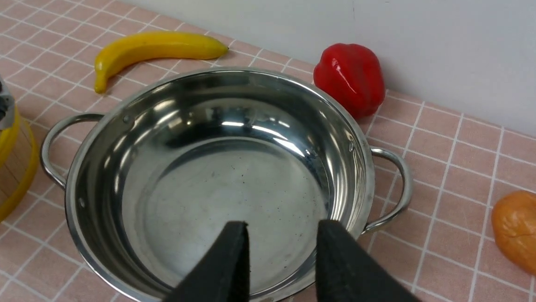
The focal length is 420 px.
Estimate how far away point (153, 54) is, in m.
0.59
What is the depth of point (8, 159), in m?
0.44
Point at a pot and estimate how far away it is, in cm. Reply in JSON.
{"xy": [101, 167], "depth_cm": 41.8}
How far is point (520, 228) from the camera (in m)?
0.38
